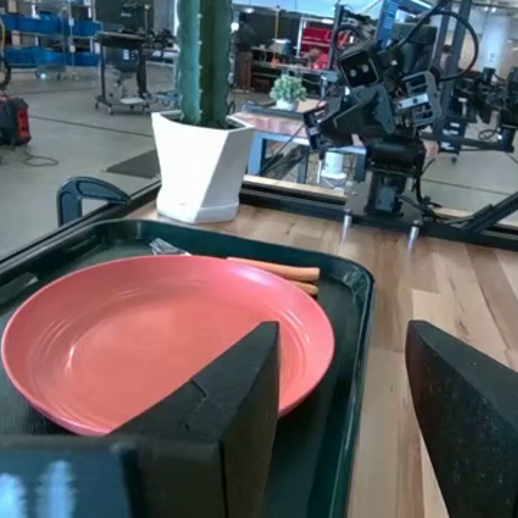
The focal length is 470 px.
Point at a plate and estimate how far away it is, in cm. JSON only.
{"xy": [154, 338], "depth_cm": 40.3}
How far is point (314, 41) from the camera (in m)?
4.37
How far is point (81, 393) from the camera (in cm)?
32.6
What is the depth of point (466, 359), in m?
0.09
